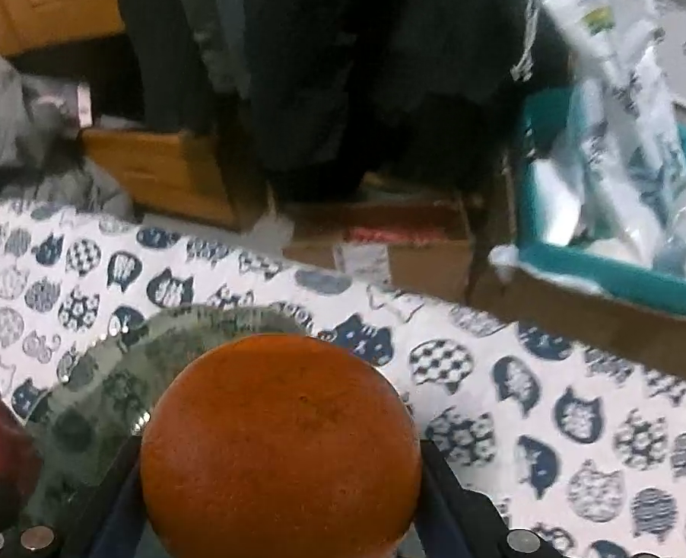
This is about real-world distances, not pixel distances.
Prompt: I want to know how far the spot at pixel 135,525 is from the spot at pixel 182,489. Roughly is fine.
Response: ~2 cm

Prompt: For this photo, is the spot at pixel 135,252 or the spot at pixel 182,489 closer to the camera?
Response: The spot at pixel 182,489

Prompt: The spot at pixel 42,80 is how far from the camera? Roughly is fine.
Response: ~74 cm

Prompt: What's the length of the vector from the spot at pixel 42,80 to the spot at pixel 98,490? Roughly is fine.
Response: ~96 cm

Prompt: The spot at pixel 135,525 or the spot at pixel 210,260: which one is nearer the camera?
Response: The spot at pixel 135,525

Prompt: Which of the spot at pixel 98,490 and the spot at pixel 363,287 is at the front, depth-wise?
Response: The spot at pixel 98,490

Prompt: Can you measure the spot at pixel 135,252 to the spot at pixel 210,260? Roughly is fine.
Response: ~7 cm

